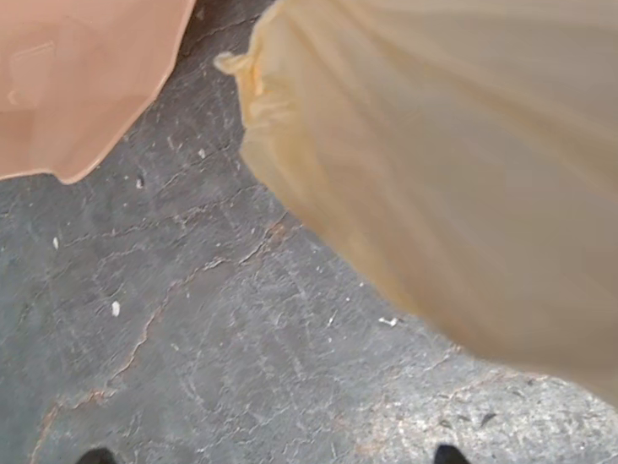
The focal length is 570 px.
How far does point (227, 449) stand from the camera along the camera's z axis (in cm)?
31.0

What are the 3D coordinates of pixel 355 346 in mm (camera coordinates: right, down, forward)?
(20, 48, 270)

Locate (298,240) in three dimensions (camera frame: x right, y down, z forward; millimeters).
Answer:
(-6, 2, 275)

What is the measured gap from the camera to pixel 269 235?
0.282 m

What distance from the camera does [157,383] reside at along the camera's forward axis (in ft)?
1.071

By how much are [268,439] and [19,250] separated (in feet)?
0.661

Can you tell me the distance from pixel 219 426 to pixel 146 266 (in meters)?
0.089

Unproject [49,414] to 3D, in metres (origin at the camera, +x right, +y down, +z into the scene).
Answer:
(-0.169, 0.108, 0.372)

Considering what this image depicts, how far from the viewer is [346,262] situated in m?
0.263

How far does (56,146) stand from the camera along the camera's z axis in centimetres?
27.8

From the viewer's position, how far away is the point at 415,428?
262 millimetres

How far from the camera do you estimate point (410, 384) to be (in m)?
0.260

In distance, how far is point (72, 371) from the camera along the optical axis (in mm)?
357

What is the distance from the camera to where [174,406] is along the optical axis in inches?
12.72
